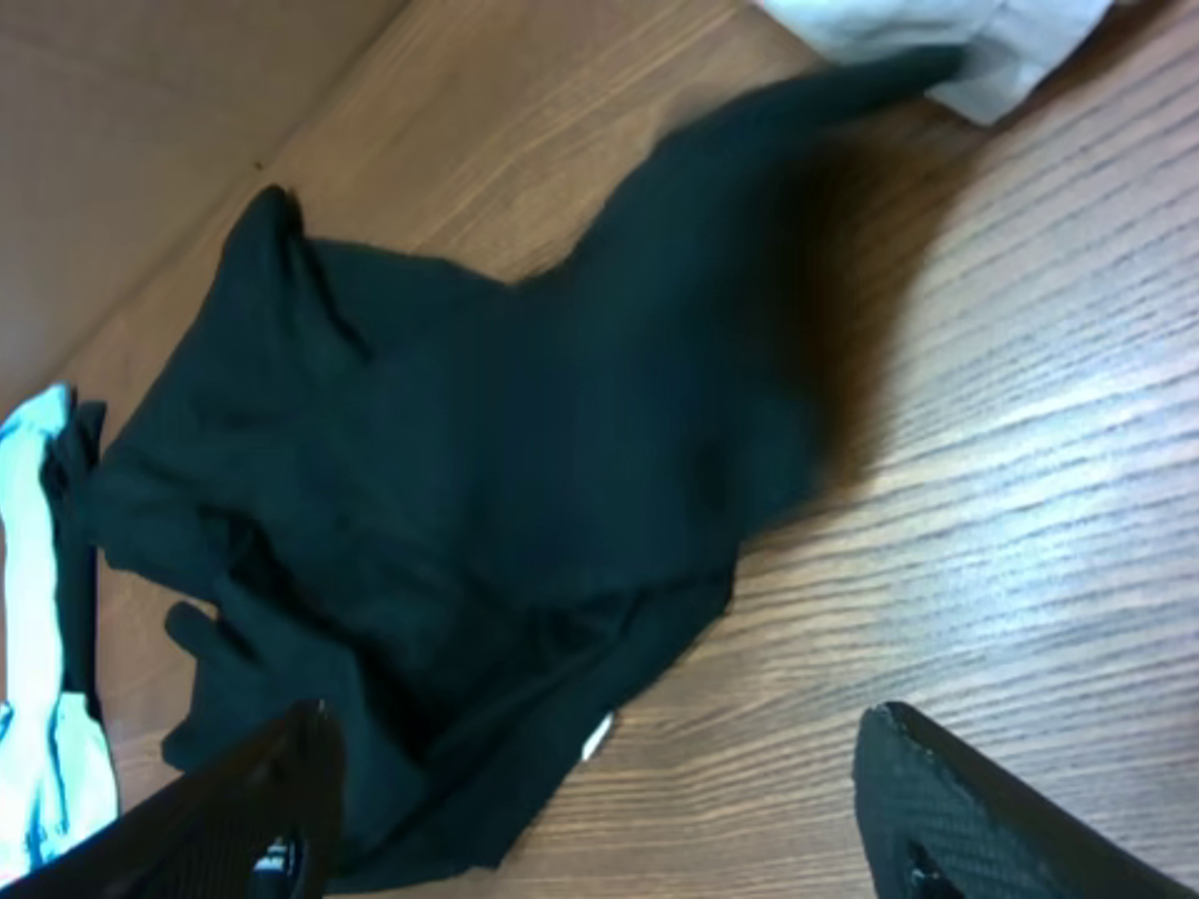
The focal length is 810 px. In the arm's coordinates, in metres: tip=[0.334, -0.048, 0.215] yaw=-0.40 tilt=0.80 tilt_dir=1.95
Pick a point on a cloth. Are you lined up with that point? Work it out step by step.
Cloth: pixel (485, 588)
Where the gripper would land, going straight down: (987, 607)
Gap right in the image ≈ -0.227 m
Gap up in the image ≈ -0.004 m
Image right, in the arm's axes = (cos(yaw), sin(yaw)) = (cos(-0.40), sin(-0.40)) = (0.921, -0.389)
Image up, in the arm's axes = (-sin(yaw), cos(yaw)) = (0.389, 0.921)
Move = gap right * image right + gap up * image up = -0.227 * (0.921, -0.389) + (-0.004) * (0.389, 0.921) = (-0.211, 0.085) m
Target = tip + move = (0.334, -0.048) + (-0.211, 0.085) = (0.123, 0.037) m
Distance to move = sqrt((-0.211)^2 + 0.085^2) = 0.227 m
Lined up (within 0.02 m)? 0.227 >= 0.02, so no
